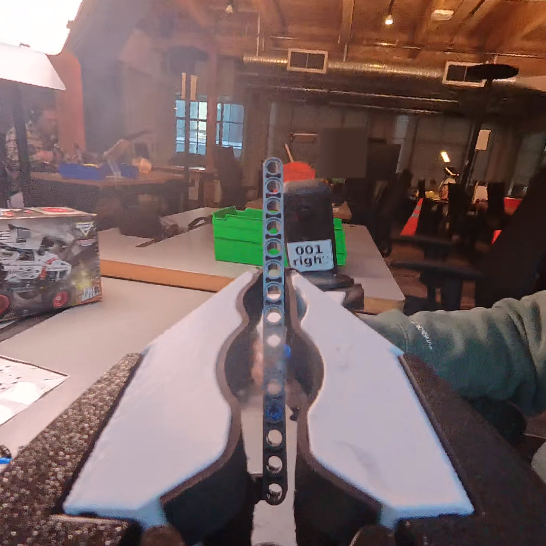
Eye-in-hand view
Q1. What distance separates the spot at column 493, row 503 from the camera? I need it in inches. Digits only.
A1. 2.4

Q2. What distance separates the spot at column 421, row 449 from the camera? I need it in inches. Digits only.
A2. 2.7

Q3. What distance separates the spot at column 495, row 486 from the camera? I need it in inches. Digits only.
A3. 2.5

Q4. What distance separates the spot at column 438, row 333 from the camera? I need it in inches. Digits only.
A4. 16.2

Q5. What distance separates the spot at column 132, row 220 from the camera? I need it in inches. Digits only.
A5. 43.4

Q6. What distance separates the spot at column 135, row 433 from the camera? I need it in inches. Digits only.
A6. 2.9

